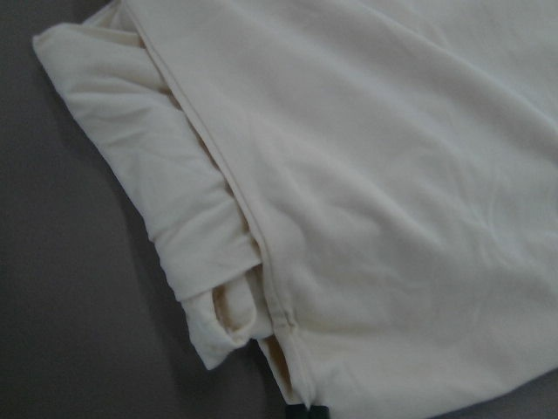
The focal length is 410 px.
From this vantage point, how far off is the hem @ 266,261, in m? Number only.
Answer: 0.159
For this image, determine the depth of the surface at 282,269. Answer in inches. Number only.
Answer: 6.4
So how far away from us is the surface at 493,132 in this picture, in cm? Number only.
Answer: 20.3
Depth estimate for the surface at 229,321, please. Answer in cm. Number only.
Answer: 15.6
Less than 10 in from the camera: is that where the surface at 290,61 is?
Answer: Yes.
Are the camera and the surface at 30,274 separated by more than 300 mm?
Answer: No.
